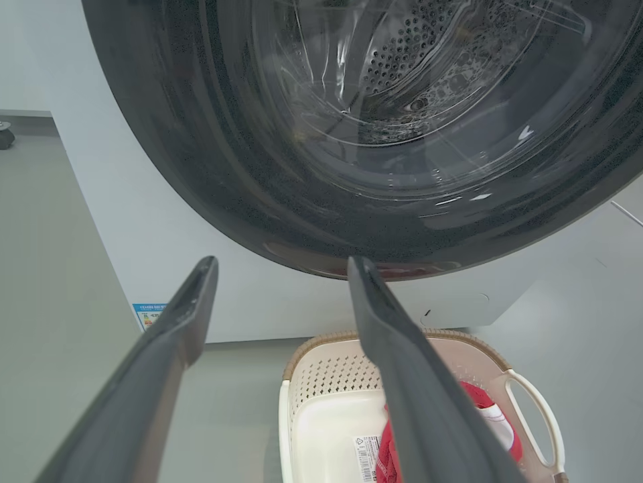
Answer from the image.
Need depth of the spot at pixel (491, 29) from the camera. Give it in millimeters. A rough figure will do.
319
Note to self: check how much farther the spot at pixel (59, 363) is from the camera than the spot at pixel (617, 87). Give it in millimeters. A rough figure will do.
112
I'd like the distance from the camera to the spot at pixel (555, 121). Give it in millimeters. A rough figure will do.
341
From the camera, how far is the spot at pixel (436, 226) in millimeters? A rough figure will do.
390
what depth is the spot at pixel (8, 357) at
Give it in millimeters. A rough figure will do.
407
